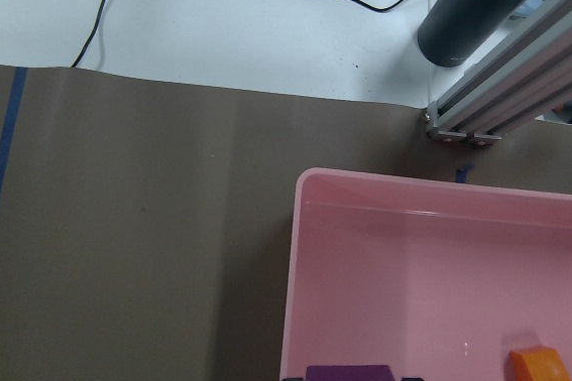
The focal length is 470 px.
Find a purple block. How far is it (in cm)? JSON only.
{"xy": [323, 377], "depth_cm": 16.8}
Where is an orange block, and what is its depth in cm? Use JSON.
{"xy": [540, 371], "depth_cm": 38.1}
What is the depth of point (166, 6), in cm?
56.9
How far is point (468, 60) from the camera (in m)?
0.595
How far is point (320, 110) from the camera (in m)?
0.442
